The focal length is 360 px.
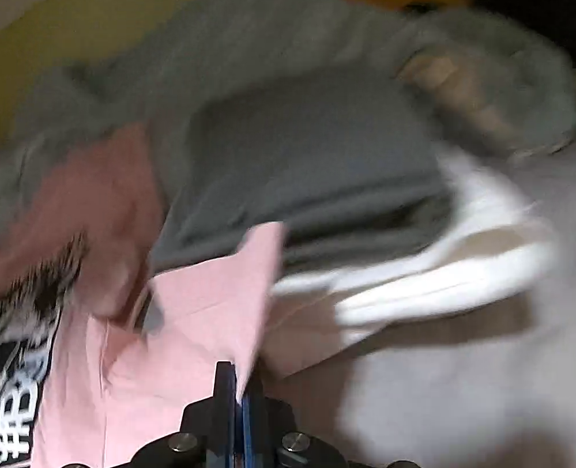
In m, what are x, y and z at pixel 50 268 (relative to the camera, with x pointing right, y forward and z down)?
(-0.322, 0.405, 0.040)

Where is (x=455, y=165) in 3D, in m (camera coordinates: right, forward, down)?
(0.080, 0.154, -0.034)

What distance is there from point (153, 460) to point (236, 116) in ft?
0.703

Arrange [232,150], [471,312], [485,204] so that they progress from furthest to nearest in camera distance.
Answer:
[232,150] → [471,312] → [485,204]

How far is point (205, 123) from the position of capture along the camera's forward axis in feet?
0.799

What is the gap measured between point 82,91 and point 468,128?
0.807 metres

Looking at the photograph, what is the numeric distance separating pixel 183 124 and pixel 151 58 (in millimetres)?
350

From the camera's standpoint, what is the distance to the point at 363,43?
0.427 meters

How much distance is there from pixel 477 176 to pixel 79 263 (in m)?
0.426

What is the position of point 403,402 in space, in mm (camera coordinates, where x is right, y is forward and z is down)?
(59, 153, 79)

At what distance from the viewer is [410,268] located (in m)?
0.152

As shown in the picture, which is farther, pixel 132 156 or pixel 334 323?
pixel 132 156

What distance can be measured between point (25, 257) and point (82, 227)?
12.0cm

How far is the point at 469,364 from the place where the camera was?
0.516ft

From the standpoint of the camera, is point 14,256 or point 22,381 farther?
point 14,256

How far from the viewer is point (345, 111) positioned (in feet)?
0.633

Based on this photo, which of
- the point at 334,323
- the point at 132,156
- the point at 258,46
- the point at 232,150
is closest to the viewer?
the point at 334,323

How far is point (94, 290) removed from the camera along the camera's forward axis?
0.306 metres

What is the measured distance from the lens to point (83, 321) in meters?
0.271

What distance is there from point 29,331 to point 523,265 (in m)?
0.418

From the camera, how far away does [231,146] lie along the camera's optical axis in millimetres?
213

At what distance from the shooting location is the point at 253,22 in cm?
58.3

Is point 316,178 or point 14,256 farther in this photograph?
point 14,256
